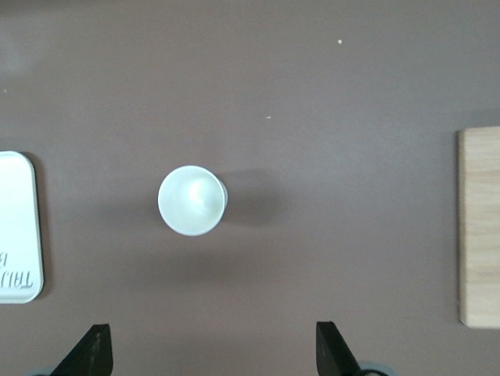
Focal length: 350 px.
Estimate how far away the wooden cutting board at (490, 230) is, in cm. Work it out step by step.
Physical size ≈ 23.7 cm
Edge pixels: (490, 128), (490, 327)
Size in the image = 327 - 128 = 199 px
Depth = focal length × physical size / size in the image = 350 × 23.7 / 199 = 41.7 cm
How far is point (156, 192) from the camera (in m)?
0.476
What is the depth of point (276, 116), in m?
0.446
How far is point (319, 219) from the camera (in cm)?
44.6
